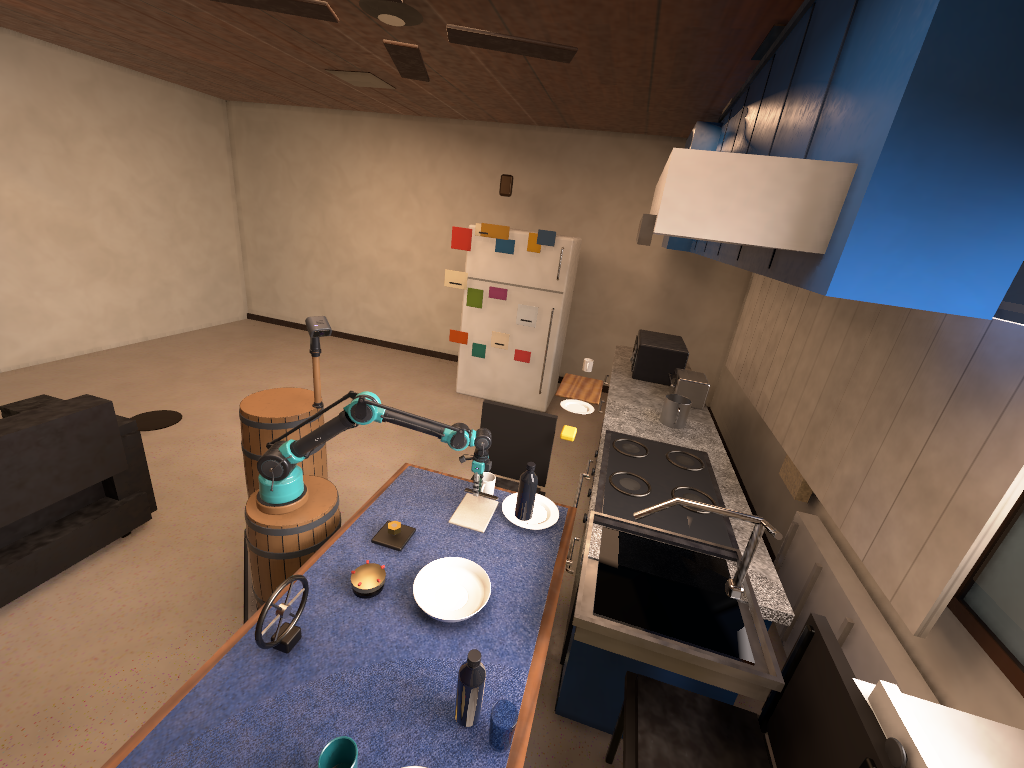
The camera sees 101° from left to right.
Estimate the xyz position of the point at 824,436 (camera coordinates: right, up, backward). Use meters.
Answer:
(1.557, -0.262, -2.117)

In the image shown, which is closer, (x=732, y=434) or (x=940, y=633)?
(x=940, y=633)

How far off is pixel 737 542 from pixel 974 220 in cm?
124.9

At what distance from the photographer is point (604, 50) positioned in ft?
8.483

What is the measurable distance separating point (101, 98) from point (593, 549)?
21.425 ft

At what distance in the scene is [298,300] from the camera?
6.453 m

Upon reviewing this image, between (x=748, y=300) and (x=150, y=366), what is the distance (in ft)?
20.381

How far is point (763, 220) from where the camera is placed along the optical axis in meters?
1.162

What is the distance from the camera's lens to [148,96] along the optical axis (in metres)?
4.864

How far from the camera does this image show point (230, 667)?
1.158m

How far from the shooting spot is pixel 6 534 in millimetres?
2037

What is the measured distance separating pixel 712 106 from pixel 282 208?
5532 mm

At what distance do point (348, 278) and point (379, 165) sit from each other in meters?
1.583

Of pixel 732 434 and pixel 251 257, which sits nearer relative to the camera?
pixel 732 434

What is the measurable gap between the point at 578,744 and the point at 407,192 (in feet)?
18.623

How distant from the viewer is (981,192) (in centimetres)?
95.3

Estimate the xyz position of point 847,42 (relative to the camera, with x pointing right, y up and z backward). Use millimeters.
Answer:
(1024, 1043, -1297)

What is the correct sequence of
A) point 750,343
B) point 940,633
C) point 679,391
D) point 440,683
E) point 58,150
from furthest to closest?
point 58,150 → point 750,343 → point 679,391 → point 940,633 → point 440,683

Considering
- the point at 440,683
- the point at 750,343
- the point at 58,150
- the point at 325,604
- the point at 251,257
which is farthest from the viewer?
the point at 251,257

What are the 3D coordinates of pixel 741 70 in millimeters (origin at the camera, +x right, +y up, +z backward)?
(1415, 1933, -2620)

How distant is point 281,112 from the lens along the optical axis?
18.308ft

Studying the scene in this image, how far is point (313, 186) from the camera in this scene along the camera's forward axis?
19.016ft

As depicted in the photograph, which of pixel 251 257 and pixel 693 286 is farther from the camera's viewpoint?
pixel 251 257
